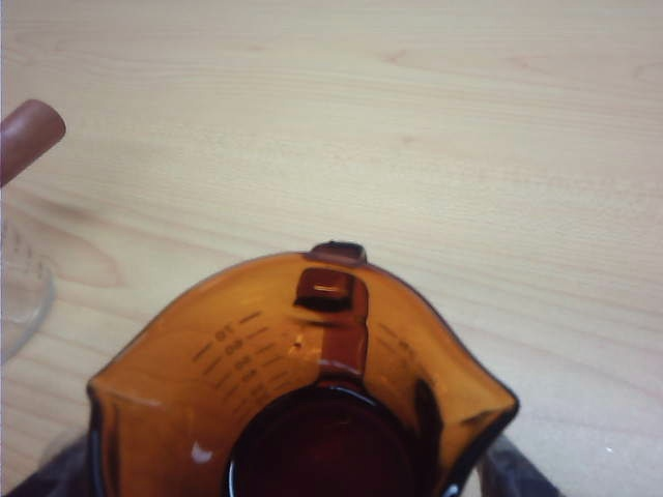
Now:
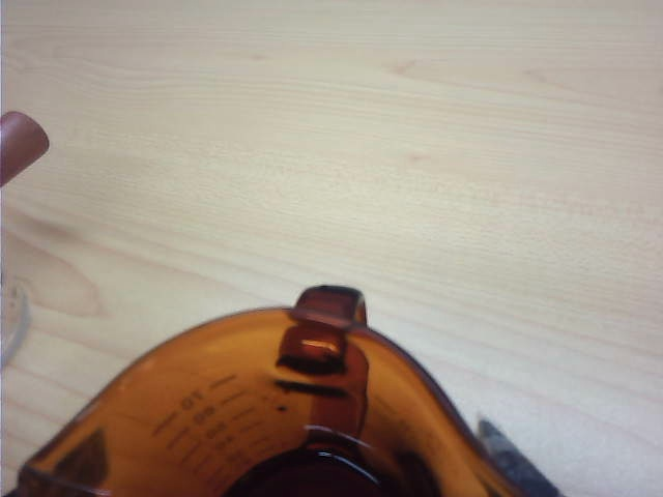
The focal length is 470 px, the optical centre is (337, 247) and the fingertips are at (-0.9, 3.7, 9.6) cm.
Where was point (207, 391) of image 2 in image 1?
[236, 326]
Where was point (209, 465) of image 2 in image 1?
[236, 395]
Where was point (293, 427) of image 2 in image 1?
[307, 362]
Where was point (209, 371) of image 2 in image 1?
[238, 307]
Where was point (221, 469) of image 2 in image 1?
[245, 400]
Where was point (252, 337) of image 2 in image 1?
[273, 278]
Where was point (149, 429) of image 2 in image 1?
[190, 355]
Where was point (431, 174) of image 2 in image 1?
[422, 154]
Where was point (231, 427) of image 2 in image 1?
[255, 360]
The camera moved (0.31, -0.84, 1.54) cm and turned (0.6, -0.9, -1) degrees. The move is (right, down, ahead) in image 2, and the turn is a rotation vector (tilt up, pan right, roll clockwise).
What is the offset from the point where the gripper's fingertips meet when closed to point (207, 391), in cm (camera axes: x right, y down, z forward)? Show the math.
In image 1: (236, 326)
Lens distortion: small
With the camera's turn undone = (236, 326) rotated by (-0.6, 0.9, 1) degrees = (242, 329)
Shift in y = 329 − 391 = -62 px
Pixels from centre = 329 − 247 = 82 px
Depth = (focal length × move down − pixels from centre × move ahead) ÷ shift = (470 × (-0.84) − 82 × 1.54) ÷ (-62) = (-394.8 − 126.28) ÷ (-62) = -521.08 ÷ (-62) = 8.4 cm
Right of the camera = (x − centre x) × depth ÷ focal length = (207 − 337) × 8.4 ÷ 470 = -2.3 cm
Down from the camera = (y − centre y) × depth ÷ focal length = (391 − 247) × 8.4 ÷ 470 = 2.6 cm
Offset = (right, down, depth) − fingertips = (-2.3, 2.6, 8.4) − (-0.9, 3.7, 9.6) = (-1.4, -1.1, -1.2) cm
Is that point where the fingertips would close? maybe
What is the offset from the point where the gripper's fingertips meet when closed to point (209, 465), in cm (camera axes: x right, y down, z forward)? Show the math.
In image 1: (236, 395)
Lens distortion: small
With the camera's turn undone = (236, 395) rotated by (-0.6, 0.9, 1) degrees = (241, 398)
Shift in y = 398 − 465 = -67 px
Pixels from centre = 398 − 247 = 151 px
Depth = (focal length × move down − pixels from centre × move ahead) ÷ shift = (470 × (-0.84) − 151 × 1.54) ÷ (-67) = (-394.8 − 232.54) ÷ (-67) = -627.34 ÷ (-67) = 9.4 cm
Right of the camera = (x − centre x) × depth ÷ focal length = (209 − 337) × 9.4 ÷ 470 = -2.6 cm
Down from the camera = (y − centre y) × depth ÷ focal length = (465 − 247) × 9.4 ÷ 470 = 4.4 cm
Offset = (right, down, depth) − fingertips = (-2.6, 4.4, 9.4) − (-0.9, 3.7, 9.6) = (-1.7, 0.7, -0.2) cm
Is that point where the fingertips would close? yes
